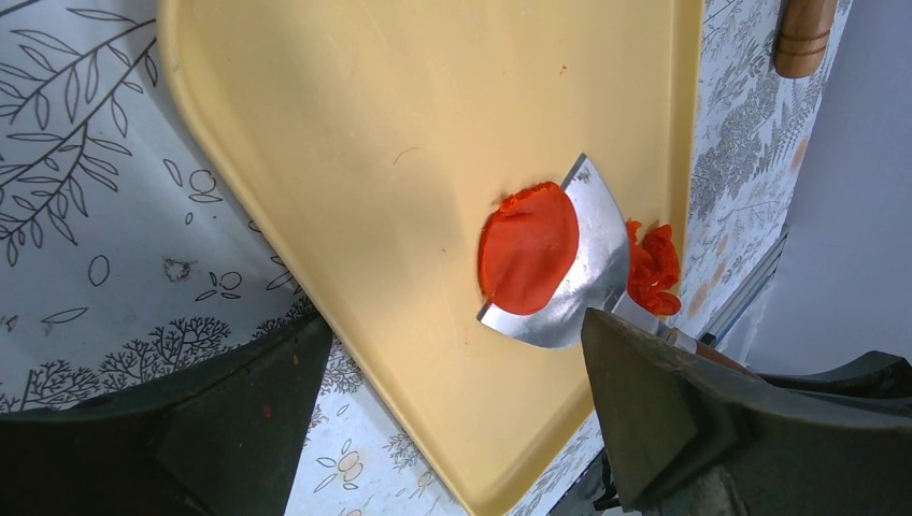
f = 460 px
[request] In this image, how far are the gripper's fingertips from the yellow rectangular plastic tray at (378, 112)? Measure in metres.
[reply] 0.068 m from the fingertips.
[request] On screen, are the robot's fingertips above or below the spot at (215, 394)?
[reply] In the image, the robot's fingertips are above the spot at (215, 394).
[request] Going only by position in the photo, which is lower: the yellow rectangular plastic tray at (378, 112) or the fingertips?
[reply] In the photo, the fingertips appear lower than the yellow rectangular plastic tray at (378, 112).
